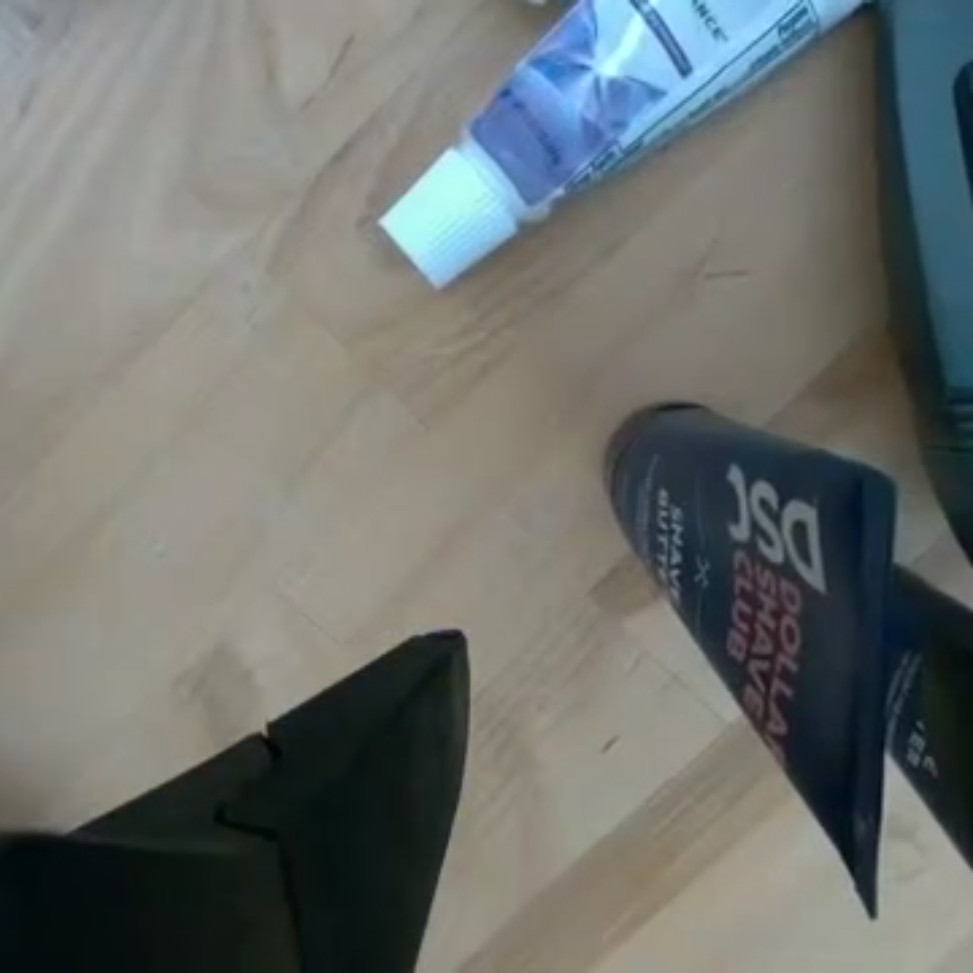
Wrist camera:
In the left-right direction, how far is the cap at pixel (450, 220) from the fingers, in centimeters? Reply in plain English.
Centering the tool tip on the cap at pixel (450, 220) calls for a sideways translation of 3.6cm left.
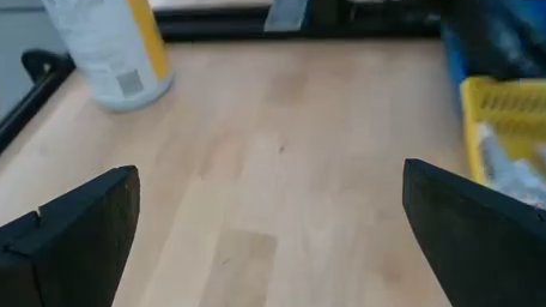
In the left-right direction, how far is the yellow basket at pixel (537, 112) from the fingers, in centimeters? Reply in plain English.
Centering the tool tip on the yellow basket at pixel (537, 112) calls for a sideways translation of 23.9cm right.
